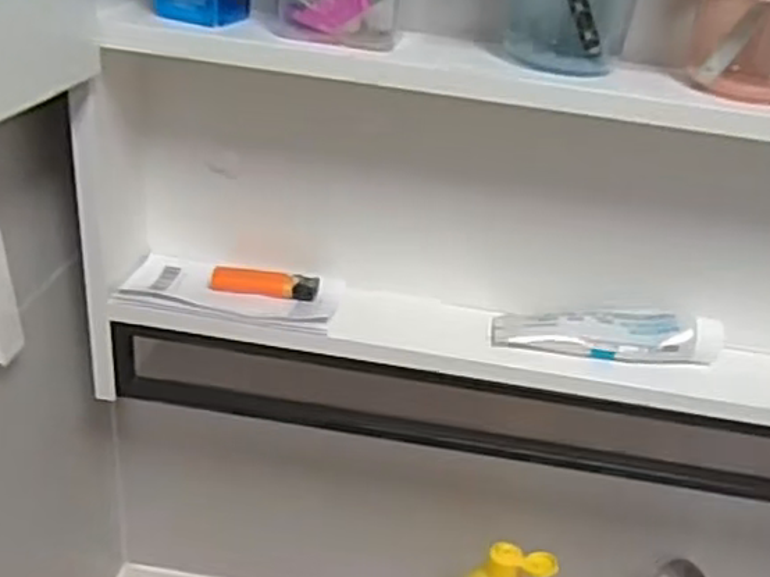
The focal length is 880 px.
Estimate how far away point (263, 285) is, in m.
0.662
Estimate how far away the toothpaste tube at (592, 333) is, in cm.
64.9
